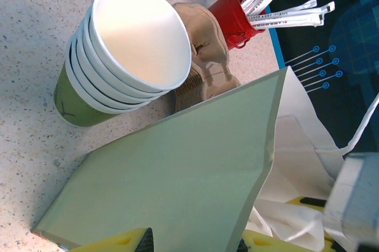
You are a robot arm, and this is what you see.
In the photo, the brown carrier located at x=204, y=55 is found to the right of the gripper.
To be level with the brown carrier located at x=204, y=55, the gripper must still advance 36 centimeters.
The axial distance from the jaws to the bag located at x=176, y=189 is 3 centimeters.
